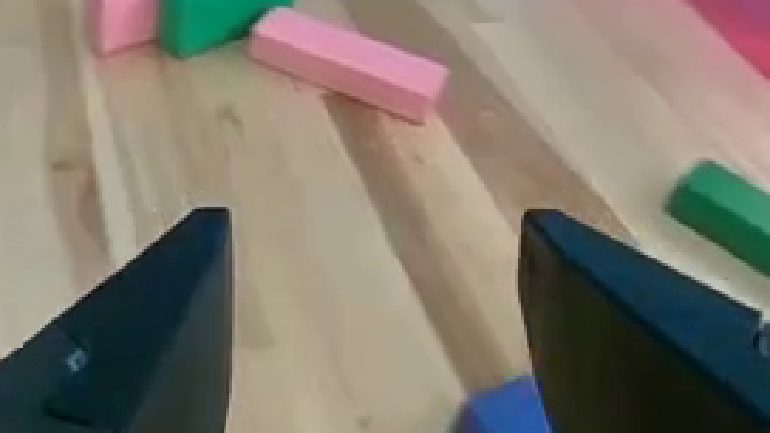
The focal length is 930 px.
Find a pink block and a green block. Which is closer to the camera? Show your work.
Pink block: pixel (324, 55), depth ≈ 35.5 cm
Green block: pixel (751, 224), depth ≈ 31.0 cm
Compare the depths: 31.0 < 35.5
Answer: green block
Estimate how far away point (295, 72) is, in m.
0.361
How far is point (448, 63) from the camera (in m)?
0.389
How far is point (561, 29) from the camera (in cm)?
42.8
